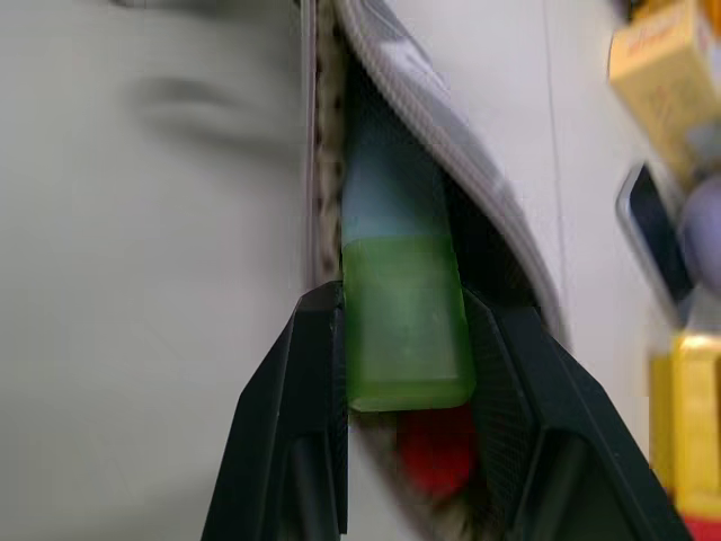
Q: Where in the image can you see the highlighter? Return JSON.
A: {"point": [404, 304]}
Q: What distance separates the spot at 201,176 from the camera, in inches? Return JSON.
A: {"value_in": 5.9}
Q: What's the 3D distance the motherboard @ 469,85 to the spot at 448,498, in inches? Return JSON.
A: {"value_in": null}
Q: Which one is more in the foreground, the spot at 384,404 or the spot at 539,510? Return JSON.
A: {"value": "spot at 539,510"}
